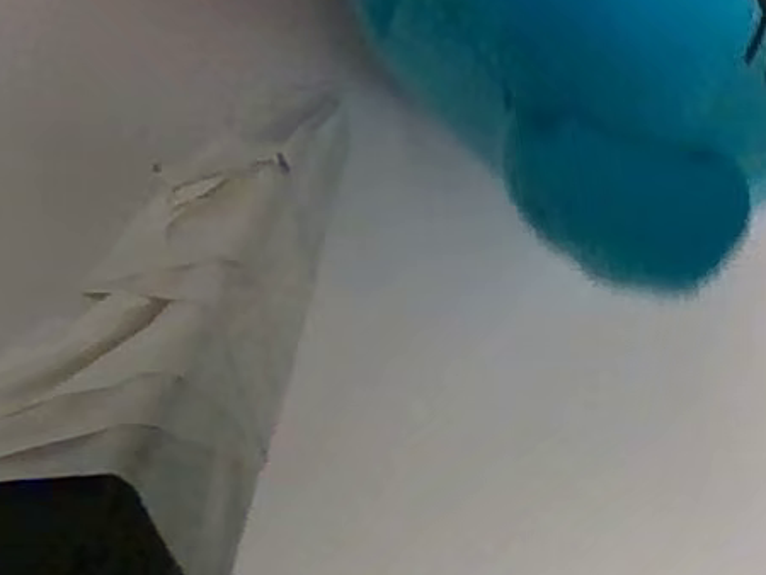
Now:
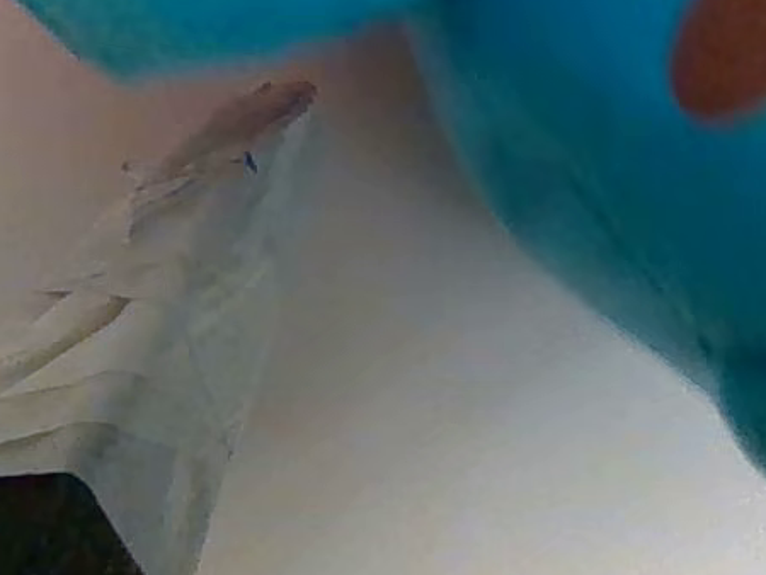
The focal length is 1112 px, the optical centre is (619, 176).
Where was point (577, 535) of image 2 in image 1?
[445, 174]
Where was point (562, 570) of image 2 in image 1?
[430, 196]
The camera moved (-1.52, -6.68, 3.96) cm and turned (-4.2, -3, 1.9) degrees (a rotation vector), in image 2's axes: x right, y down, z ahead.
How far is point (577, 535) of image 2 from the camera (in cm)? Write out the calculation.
In image 1: (445, 174)
Lens distortion: small
With the camera's turn undone = (445, 174) rotated by (4.2, 3, -1.9) degrees = (503, 97)
Shift in y = 97 - 535 = -438 px
Pixels from centre = 97 - 176 = -79 px
Depth = (focal length * move down - pixels from centre * move ahead) / shift = (1112 * (-6.68) - (-79) * 3.96) / (-438) = (-7428.16 - (-312.84)) / (-438) = -7115.32 / (-438) = 16.2 cm
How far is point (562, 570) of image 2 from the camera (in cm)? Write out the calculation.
In image 1: (430, 196)
Lens distortion: small
With the camera's turn undone = (430, 196) rotated by (4.2, 3, -1.9) degrees = (489, 120)
Shift in y = 120 - 570 = -450 px
Pixels from centre = 120 - 176 = -56 px
Depth = (focal length * move down - pixels from centre * move ahead) / shift = (1112 * (-6.68) - (-56) * 3.96) / (-450) = (-7428.16 - (-221.76)) / (-450) = -7206.4 / (-450) = 16.0 cm
